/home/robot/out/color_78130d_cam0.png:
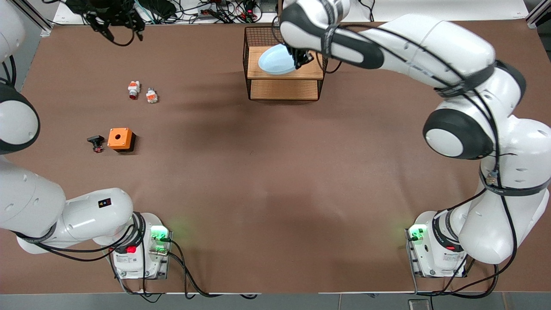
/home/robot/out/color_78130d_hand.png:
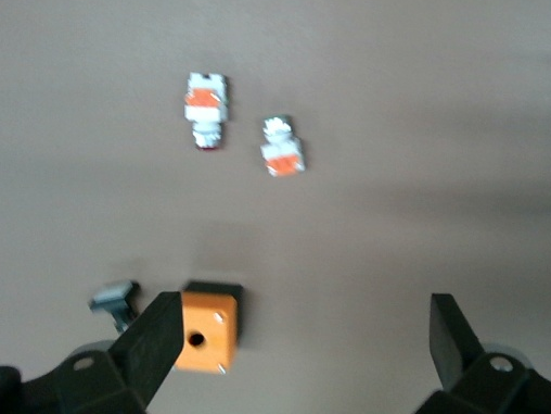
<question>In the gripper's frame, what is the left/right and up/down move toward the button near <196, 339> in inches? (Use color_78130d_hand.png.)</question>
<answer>Left by 5.8 in, down by 6.8 in.</answer>
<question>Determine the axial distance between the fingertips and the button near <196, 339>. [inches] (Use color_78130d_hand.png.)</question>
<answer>Around 11.8 in.</answer>
